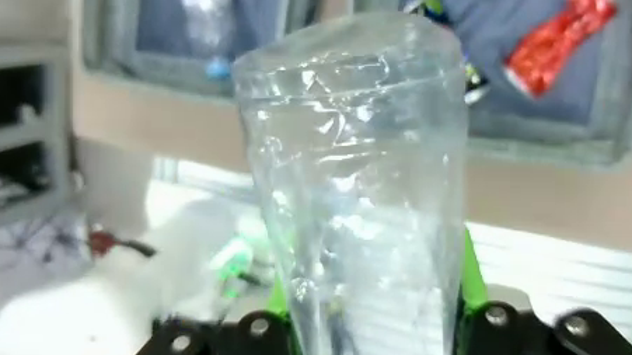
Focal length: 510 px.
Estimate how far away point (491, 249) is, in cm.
70.8
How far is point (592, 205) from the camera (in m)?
0.520
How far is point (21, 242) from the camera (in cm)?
212.1
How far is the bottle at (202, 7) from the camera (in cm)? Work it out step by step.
Actual size ≈ 5.4 cm
Opposite edges: (185, 10), (231, 3)
Apparent size = √((231 − 185)² + (10 − 3)²) = 47 px
Distance = focal length × actual size / apparent size = 510 × 5.4 / 47 = 58.6 cm
